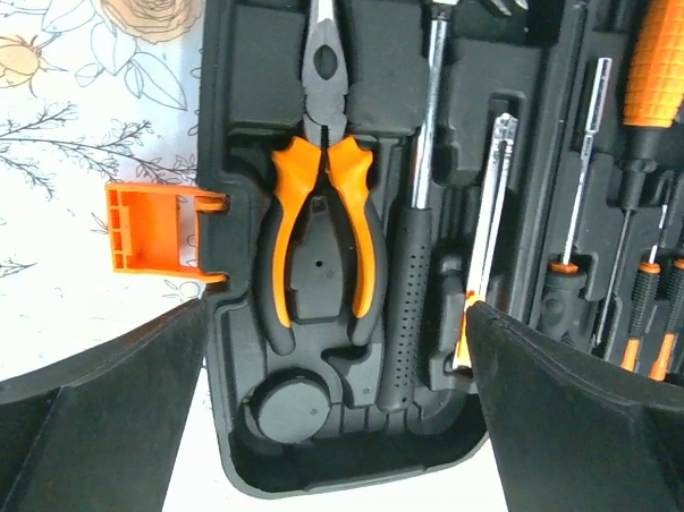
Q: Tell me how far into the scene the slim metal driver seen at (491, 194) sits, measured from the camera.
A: It's 7.8 in away.
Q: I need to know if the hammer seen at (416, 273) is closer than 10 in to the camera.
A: Yes
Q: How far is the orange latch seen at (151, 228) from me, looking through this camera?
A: About 7.1 in from the camera.
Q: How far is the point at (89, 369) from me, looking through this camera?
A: 3.5 in from the camera.
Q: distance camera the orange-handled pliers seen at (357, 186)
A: The camera is 7.0 in from the orange-handled pliers seen at (357, 186).
